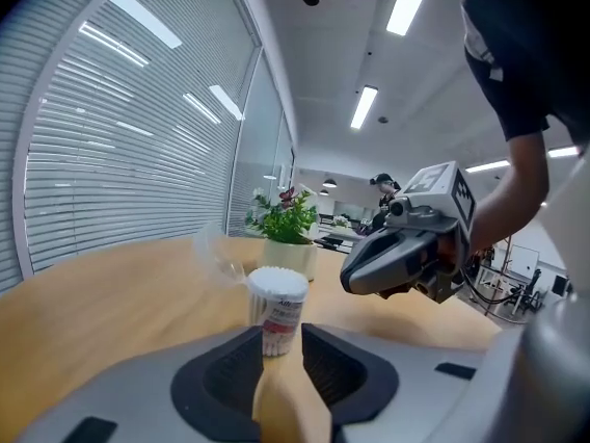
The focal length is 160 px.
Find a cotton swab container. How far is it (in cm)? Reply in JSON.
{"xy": [276, 309], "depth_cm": 12.3}
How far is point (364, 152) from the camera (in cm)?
346.4
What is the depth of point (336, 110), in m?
2.796
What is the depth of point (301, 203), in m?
0.277
